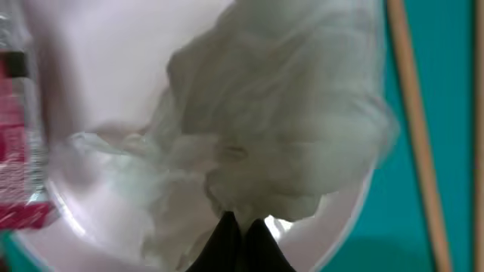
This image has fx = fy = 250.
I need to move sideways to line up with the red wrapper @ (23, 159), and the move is 96 mm to the left.
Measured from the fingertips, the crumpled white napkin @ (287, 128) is 58 mm away.
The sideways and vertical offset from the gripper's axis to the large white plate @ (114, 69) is 65 mm to the left and 48 mm up.
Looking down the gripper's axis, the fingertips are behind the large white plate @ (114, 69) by 58 mm.
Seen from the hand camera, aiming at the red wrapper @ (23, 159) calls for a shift up.
